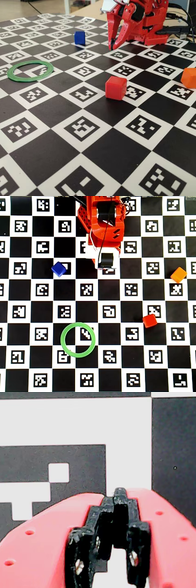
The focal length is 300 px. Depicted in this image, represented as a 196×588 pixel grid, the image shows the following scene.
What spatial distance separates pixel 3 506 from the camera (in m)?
0.096

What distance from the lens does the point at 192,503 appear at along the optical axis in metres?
0.094

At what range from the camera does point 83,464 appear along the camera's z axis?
0.094 m

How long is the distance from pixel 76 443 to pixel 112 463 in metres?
0.013

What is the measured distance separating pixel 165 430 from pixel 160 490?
0.019 m

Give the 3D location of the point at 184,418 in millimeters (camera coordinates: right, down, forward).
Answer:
(27, -22, 92)

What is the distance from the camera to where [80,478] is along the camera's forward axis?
0.310ft

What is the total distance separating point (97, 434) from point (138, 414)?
14 mm

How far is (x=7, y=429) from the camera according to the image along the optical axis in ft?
0.310

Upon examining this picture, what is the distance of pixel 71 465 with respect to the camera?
94 mm

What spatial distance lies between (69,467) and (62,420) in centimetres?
1.5

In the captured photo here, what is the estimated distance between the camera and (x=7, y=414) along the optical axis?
9.4 centimetres

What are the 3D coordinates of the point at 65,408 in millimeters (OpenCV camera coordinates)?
(-10, -25, 94)

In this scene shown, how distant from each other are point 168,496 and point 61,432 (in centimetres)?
3.9

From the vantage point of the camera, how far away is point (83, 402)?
0.306 feet

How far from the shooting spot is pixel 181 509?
9.4 cm

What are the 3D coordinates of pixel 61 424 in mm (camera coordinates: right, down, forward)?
(-11, -20, 94)
